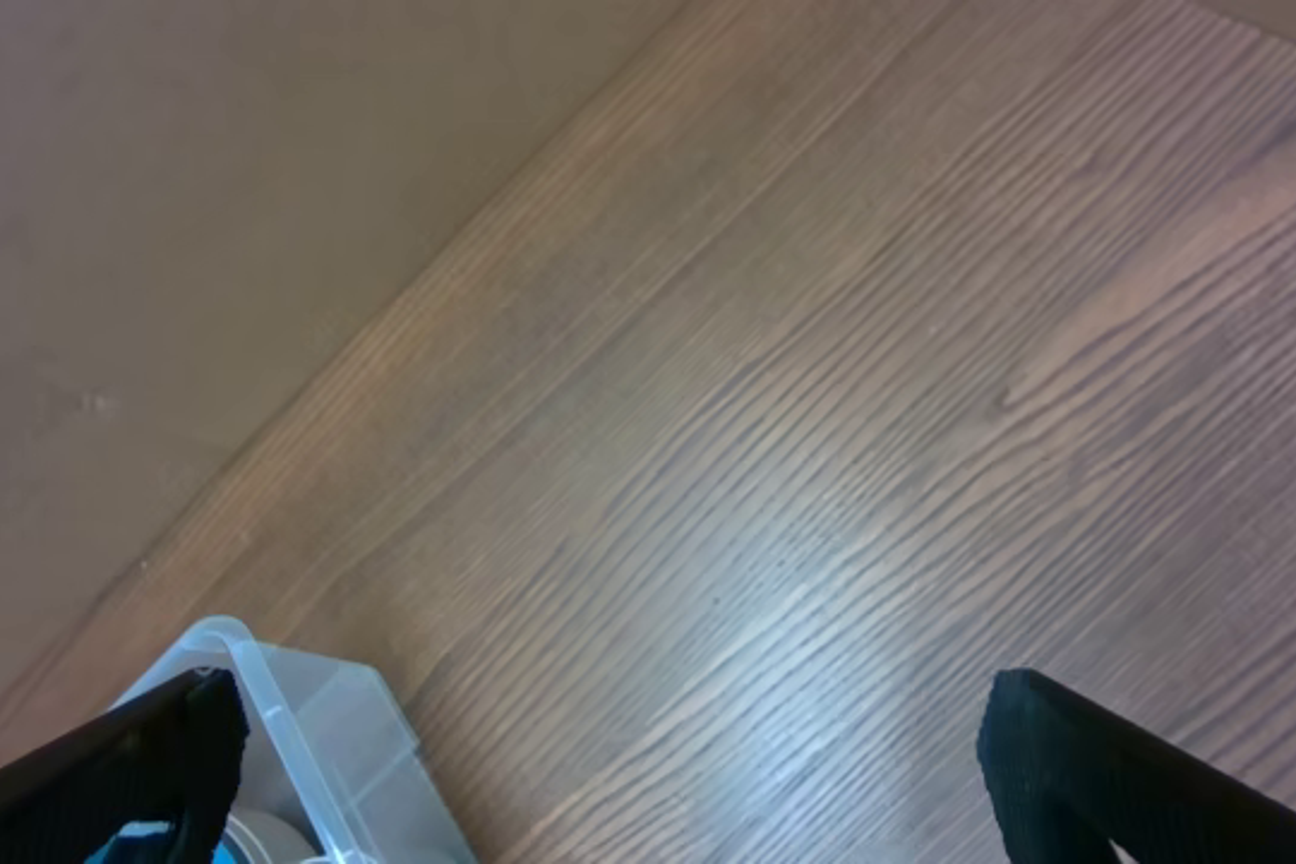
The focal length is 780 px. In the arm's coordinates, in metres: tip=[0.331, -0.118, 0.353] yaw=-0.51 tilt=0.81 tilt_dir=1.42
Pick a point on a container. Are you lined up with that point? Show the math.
Container: at (332, 771)
Where the gripper would land if lowered vertically: (837, 688)
Gap right in the image: about -0.237 m
Gap up in the image: about -0.041 m
Image right, in the arm's axes = (cos(yaw), sin(yaw)) = (cos(-0.51), sin(-0.51)) = (0.873, -0.488)
Image up, in the arm's axes = (-sin(yaw), cos(yaw)) = (0.488, 0.873)
Move = gap right * image right + gap up * image up = -0.237 * (0.873, -0.488) + (-0.041) * (0.488, 0.873) = (-0.227, 0.080) m
Target = tip + move = (0.331, -0.118) + (-0.227, 0.080) = (0.104, -0.038) m
Distance to move = sqrt((-0.227)^2 + 0.080^2) = 0.241 m
Lined up (within 0.02 m)? 0.241 >= 0.02, so no
